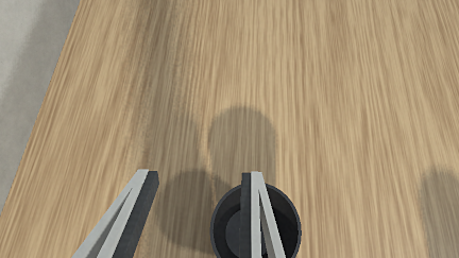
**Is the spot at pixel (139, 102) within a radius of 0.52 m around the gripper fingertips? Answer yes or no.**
yes

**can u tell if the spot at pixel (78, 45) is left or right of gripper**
The answer is left.

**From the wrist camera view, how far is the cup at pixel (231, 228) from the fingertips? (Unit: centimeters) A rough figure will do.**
Estimated at 30 cm.

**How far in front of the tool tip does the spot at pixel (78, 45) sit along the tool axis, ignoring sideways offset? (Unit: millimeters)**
Roughly 369 mm.

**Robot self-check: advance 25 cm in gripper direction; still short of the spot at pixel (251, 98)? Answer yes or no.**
yes

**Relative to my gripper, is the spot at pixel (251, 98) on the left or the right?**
That's right.

